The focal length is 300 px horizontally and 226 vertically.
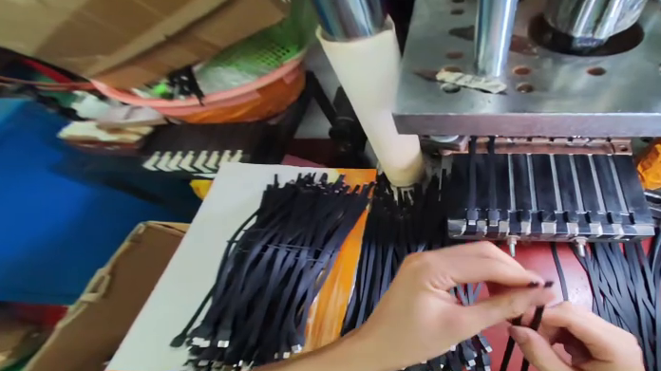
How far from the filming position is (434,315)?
0.144 metres

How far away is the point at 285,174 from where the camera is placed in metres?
0.523

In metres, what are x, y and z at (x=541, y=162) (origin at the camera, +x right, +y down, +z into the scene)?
(0.225, -0.042, 0.290)

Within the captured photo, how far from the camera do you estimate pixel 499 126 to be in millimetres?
190

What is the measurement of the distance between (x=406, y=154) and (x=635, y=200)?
0.268m

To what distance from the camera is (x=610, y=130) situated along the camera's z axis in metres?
0.161

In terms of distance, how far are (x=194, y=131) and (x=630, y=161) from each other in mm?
739

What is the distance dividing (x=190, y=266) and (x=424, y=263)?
1.257 ft

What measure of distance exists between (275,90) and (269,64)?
50 millimetres

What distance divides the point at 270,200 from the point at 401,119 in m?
0.300

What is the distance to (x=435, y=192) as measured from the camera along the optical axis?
0.415 m

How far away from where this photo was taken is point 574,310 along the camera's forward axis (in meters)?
0.150

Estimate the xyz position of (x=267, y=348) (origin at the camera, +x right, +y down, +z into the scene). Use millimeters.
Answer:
(-67, 218, 310)

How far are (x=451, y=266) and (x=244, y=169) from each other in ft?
1.509

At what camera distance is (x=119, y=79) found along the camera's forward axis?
27.52 inches

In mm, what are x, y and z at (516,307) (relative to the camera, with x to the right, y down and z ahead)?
(97, 88, 130)

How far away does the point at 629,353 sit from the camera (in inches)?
4.48

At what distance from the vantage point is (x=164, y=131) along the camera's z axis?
76.4cm
